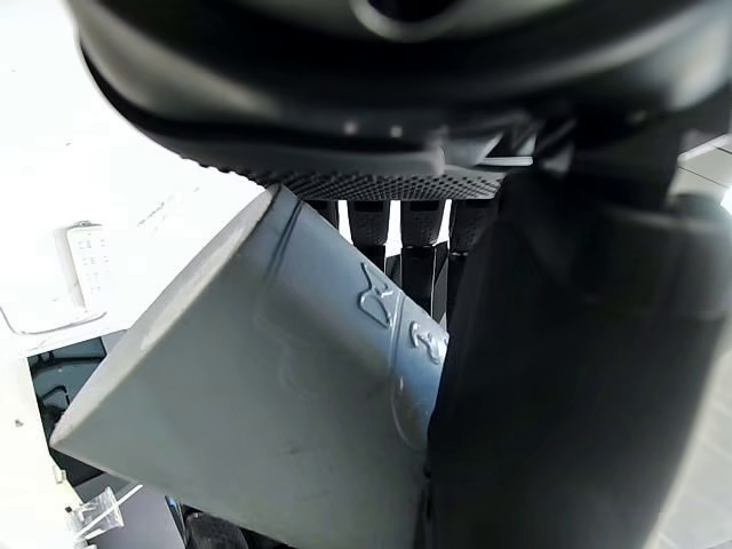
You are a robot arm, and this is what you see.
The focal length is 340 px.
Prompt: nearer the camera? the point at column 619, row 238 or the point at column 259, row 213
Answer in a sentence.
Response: The point at column 619, row 238 sits closer.

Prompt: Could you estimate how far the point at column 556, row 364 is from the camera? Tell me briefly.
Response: Roughly 0.050 meters from the viewpoint.

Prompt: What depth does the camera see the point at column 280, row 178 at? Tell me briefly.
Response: Approximately 0.071 meters.

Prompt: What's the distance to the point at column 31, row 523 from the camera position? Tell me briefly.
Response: Estimated at 0.441 meters.

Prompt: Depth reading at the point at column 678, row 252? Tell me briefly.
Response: Approximately 0.044 meters.

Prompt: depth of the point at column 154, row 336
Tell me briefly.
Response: Roughly 0.061 meters from the viewpoint.

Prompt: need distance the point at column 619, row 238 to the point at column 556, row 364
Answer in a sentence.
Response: It's about 0.019 meters.

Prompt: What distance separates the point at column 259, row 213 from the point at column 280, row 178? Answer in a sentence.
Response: They're about 0.009 meters apart.

